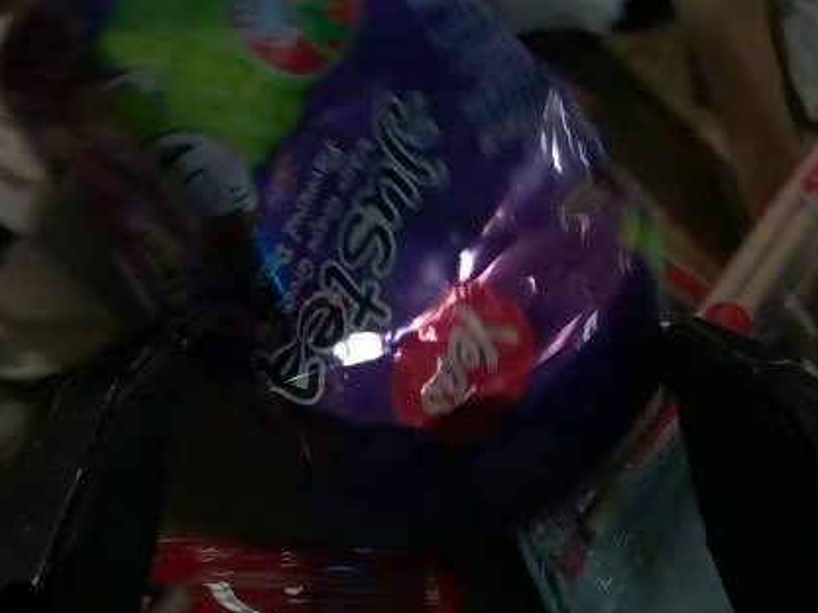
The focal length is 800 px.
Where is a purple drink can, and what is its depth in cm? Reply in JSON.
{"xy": [309, 130], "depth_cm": 9.2}
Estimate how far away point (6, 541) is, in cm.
6.5
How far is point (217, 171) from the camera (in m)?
0.089
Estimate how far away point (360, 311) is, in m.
0.095
